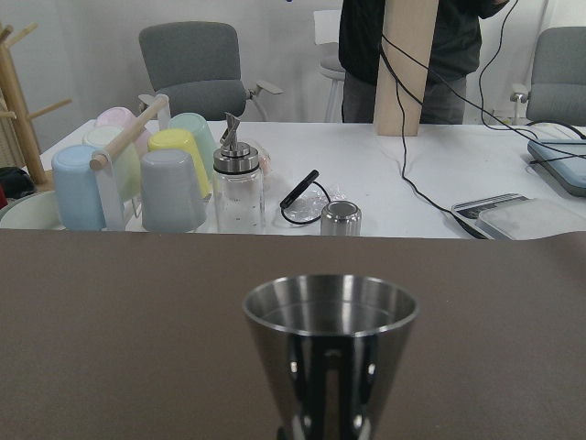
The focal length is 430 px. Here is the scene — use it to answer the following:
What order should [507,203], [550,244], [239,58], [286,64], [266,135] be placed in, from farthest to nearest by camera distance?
[286,64]
[239,58]
[266,135]
[507,203]
[550,244]

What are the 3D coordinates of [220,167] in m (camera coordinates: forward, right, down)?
(0.473, -0.081, -0.061)

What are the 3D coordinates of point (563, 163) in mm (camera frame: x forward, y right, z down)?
(802, 510, -111)

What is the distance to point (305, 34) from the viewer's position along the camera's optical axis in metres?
2.096

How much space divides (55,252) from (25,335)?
11.4 cm

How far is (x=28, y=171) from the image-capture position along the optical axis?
0.754 metres

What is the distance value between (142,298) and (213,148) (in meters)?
0.301

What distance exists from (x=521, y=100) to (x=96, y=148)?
2.081 meters

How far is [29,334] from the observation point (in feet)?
1.081

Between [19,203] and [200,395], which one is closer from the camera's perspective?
[200,395]

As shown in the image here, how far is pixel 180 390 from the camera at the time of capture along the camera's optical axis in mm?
287

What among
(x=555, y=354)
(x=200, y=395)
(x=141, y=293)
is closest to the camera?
(x=200, y=395)

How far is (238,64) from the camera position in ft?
6.441

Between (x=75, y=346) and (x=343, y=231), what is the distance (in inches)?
14.45

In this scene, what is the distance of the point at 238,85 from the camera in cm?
197.7

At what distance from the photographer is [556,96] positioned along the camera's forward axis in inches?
77.85

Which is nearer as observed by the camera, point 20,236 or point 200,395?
point 200,395

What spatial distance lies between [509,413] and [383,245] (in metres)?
0.197

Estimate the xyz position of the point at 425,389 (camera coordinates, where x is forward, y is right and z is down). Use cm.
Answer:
(28.9, 8.9, 11.3)

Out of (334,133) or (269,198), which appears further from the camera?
(334,133)

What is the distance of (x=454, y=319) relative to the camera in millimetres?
345

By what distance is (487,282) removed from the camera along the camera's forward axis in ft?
1.263
